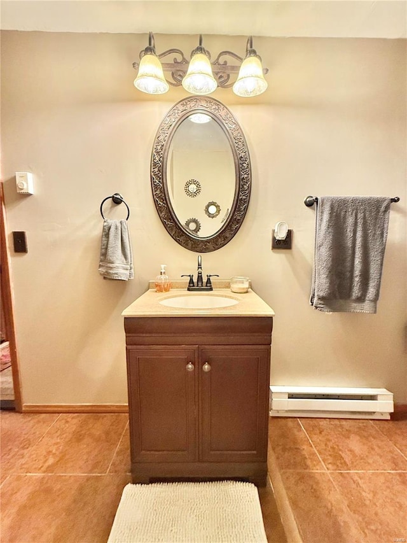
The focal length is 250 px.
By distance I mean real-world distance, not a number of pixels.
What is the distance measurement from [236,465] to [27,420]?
1.33m

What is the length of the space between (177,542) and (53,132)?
6.82 ft

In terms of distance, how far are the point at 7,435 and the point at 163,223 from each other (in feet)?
5.04

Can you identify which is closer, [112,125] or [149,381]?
[149,381]

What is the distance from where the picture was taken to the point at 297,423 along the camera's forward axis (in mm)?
1536

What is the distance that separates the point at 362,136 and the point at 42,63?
1.94m

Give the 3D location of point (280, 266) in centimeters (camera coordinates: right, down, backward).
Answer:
(49, -3, -157)

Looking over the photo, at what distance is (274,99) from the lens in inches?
57.8

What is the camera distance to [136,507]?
3.38 feet

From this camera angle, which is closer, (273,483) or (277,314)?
(273,483)

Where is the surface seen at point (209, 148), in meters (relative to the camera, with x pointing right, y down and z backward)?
(0.04, -0.73, -1.47)

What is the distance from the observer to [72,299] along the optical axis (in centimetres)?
158

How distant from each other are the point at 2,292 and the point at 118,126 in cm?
126

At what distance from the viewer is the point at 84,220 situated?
5.03ft

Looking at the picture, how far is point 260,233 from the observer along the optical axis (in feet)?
5.08

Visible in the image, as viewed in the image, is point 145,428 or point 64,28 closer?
point 145,428

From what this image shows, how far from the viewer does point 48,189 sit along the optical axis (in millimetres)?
1516

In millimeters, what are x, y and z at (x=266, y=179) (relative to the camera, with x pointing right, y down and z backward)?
(387, -564, -1515)

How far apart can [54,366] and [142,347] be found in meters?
0.93

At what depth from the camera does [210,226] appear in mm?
1514

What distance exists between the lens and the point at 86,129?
1.48m
